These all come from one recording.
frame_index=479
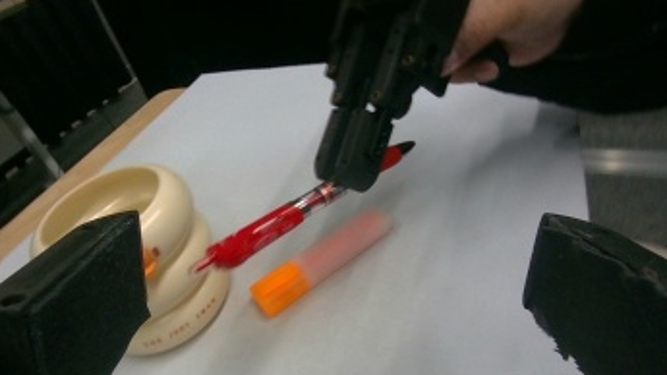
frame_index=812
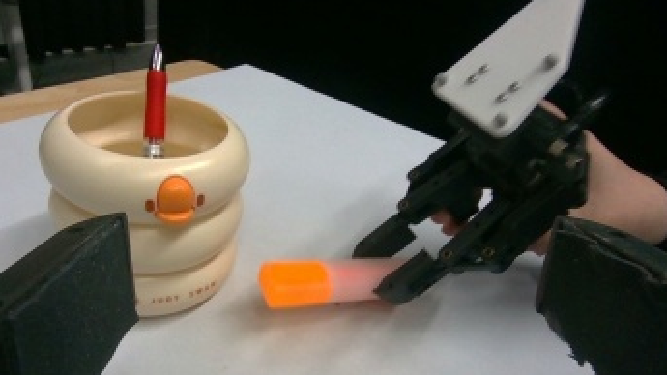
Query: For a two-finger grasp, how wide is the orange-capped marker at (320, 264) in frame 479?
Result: About 2.3 centimetres.
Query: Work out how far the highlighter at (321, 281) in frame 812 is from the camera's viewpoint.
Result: About 23.6 centimetres.
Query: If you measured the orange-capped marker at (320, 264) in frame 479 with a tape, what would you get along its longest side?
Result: About 11.5 centimetres.
